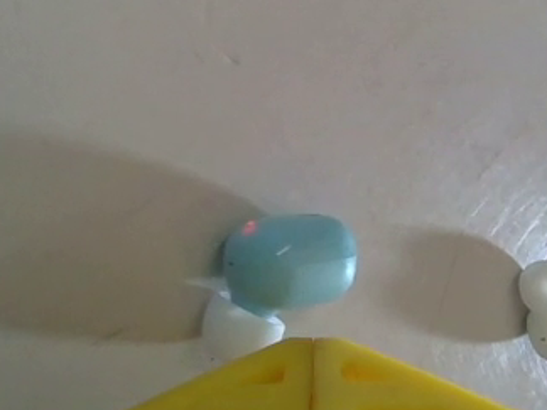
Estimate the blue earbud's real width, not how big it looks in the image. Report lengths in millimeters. 14 mm.
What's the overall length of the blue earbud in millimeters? 21 mm.
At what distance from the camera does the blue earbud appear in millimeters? 97 mm.
